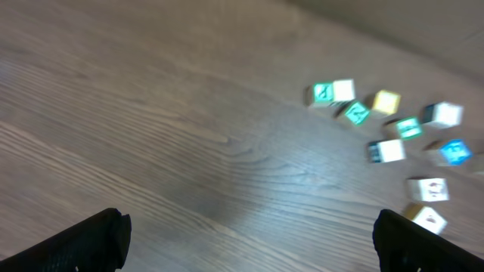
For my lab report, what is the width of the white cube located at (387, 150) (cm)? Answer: Around 3.0 cm, I'd say.
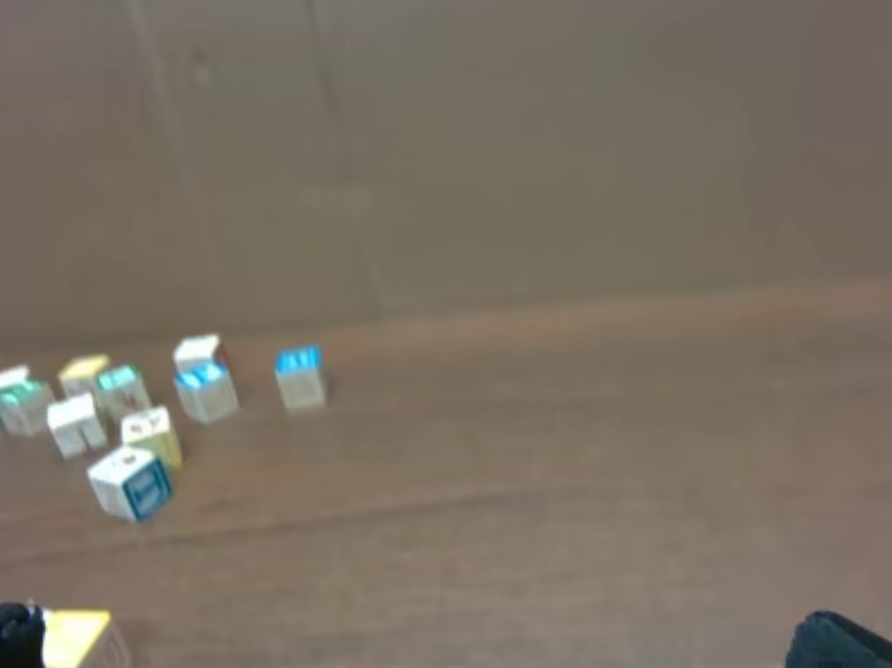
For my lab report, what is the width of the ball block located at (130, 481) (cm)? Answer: Around 4.0 cm, I'd say.
